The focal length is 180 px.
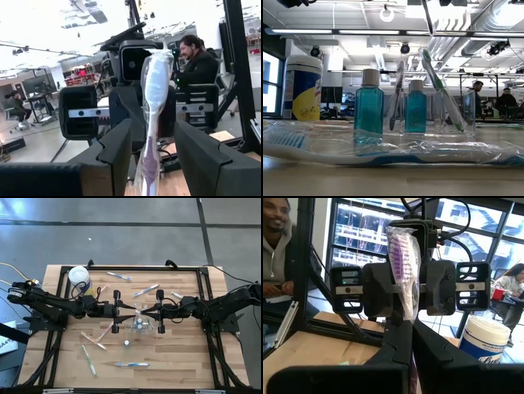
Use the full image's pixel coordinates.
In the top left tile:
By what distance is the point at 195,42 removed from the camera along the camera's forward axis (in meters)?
2.117

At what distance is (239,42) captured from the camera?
0.496m

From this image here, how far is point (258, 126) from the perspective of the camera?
1.735 feet

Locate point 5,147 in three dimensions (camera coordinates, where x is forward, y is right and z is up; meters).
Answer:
(4.108, -2.861, -1.139)

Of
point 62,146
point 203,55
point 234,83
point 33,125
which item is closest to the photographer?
point 234,83

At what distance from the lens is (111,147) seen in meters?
0.070

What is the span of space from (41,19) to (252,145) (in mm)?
5323

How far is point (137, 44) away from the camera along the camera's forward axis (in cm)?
21.3

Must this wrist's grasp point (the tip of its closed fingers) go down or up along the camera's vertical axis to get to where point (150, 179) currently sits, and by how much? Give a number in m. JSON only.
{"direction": "down", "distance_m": 0.040}

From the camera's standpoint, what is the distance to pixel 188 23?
4.746 m

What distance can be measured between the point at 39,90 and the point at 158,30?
3788mm

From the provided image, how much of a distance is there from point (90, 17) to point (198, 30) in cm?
302.2

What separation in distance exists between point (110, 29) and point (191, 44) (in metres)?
3.527

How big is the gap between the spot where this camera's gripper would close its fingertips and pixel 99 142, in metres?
0.045

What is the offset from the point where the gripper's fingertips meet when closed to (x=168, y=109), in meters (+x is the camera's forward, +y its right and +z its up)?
(0.083, 0.027, 0.007)

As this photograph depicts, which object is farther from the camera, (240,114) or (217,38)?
(217,38)

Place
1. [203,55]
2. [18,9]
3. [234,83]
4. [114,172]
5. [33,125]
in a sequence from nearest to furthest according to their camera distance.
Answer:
[114,172]
[234,83]
[203,55]
[18,9]
[33,125]

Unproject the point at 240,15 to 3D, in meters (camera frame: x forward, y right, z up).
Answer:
(0.478, 0.309, 0.229)

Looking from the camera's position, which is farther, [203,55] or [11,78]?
[11,78]

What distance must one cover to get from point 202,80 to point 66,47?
4.319 meters

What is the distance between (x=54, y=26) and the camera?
4.933 metres

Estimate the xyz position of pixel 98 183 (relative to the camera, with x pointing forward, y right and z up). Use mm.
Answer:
(45, -8, -22)

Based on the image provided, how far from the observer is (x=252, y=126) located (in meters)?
0.538

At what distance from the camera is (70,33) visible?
5.061 metres

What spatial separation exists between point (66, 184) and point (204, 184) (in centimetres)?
5.7

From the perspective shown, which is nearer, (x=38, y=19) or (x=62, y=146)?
(x=62, y=146)

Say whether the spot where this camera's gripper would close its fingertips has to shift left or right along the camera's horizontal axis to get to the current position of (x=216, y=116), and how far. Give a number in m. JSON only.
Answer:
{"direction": "right", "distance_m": 0.091}
